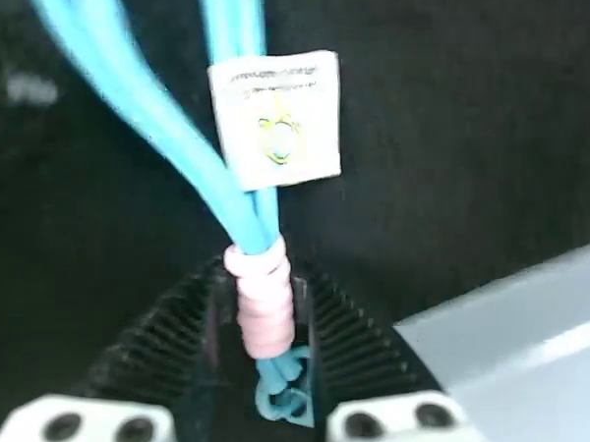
What depth would a depth sensor at the camera report for the spot at pixel (208, 187)? [cm] Just the number.
11.1
What depth would a depth sensor at the camera report for the spot at pixel (344, 75)? [cm] Just the number.
12.1
What depth would a depth sensor at the camera report for the spot at pixel (442, 160)? [cm] Just the number.
13.0
